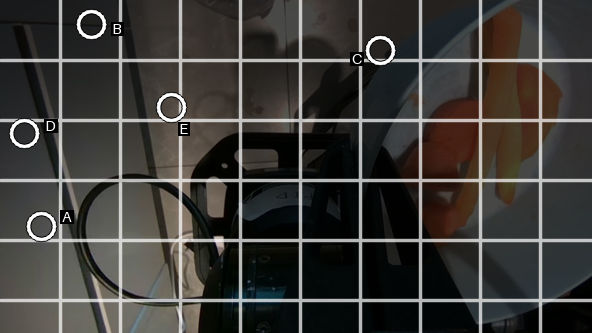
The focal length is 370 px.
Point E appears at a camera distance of ninety-seven centimetres.
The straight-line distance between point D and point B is twenty-seven centimetres.
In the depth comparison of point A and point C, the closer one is point A.
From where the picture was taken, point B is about sixty-eight centimetres away.
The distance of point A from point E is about fifty centimetres.
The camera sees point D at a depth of fifty-one centimetres.
